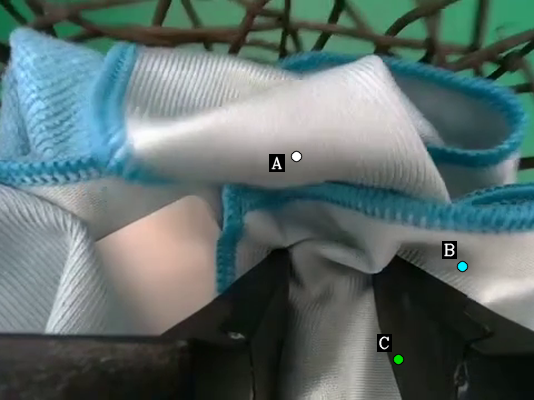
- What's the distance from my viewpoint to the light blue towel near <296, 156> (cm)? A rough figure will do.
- Approx. 7 centimeters.
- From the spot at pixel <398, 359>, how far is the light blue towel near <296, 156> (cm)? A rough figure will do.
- Approx. 5 centimeters.
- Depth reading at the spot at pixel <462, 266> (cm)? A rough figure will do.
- Approx. 8 centimeters.
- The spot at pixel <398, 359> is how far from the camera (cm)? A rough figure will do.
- Approx. 8 centimeters.
